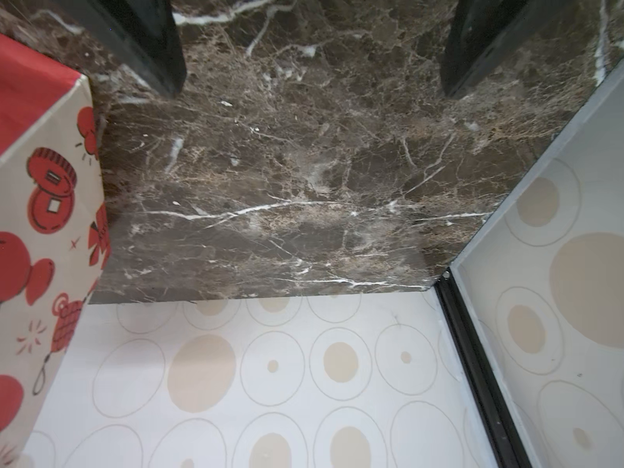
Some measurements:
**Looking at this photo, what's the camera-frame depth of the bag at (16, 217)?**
14.1 cm.

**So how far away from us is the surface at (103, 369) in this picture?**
41.5 cm.

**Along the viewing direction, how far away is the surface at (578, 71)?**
19.4 cm.

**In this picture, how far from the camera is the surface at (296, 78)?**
18.5 cm.

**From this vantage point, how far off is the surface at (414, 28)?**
16.6 cm.

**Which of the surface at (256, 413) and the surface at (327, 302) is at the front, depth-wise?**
The surface at (256, 413).

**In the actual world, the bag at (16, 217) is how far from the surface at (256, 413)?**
36.9 cm.

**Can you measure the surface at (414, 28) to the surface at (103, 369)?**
56.8 cm.

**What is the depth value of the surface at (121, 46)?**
6.8 cm.

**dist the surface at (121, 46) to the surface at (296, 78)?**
13.5 cm.

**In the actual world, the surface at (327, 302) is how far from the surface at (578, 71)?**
41.1 cm.

